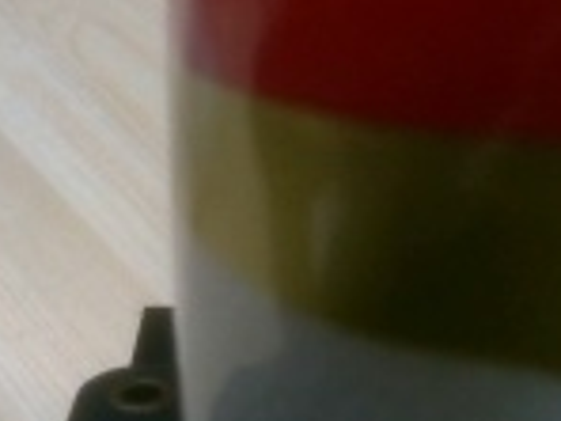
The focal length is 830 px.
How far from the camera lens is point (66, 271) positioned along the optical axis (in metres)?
0.22

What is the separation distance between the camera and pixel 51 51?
30.9 cm

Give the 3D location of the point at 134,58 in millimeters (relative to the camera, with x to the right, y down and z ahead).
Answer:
(-57, -59, 320)

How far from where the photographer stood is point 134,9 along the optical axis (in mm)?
352

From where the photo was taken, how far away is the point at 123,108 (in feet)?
0.95

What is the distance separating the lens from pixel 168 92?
298 mm

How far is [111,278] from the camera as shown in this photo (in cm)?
22.5

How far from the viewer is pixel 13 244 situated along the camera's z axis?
0.737 feet

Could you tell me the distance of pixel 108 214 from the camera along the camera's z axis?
0.24 m

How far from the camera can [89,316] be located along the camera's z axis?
212 millimetres
